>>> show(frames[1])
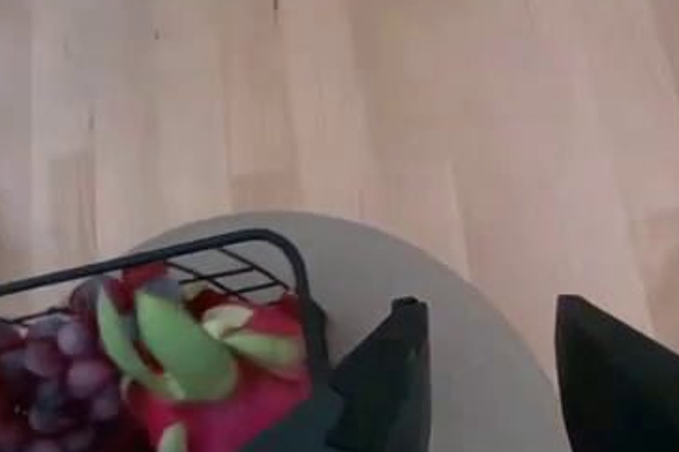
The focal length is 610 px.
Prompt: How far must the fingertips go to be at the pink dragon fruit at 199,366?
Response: 139 millimetres

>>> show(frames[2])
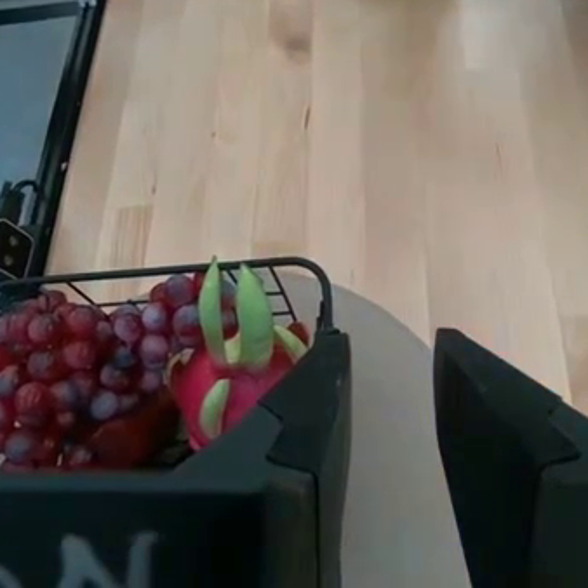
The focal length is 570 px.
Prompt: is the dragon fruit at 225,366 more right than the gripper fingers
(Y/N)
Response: N

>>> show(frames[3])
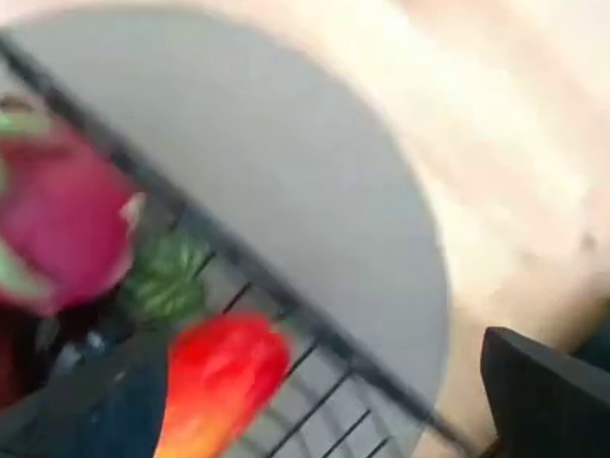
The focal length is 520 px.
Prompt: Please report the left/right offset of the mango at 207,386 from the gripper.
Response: left by 47 millimetres

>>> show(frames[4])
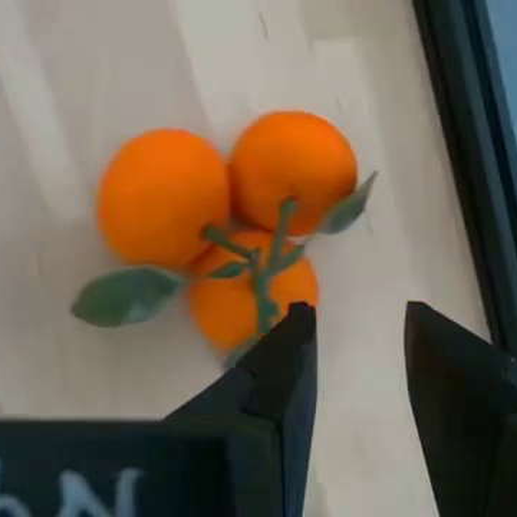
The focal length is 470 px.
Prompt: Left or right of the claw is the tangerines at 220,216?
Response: left

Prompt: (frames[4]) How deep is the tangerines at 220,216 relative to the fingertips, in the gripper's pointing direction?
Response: 48 millimetres

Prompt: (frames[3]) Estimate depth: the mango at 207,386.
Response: 269 millimetres

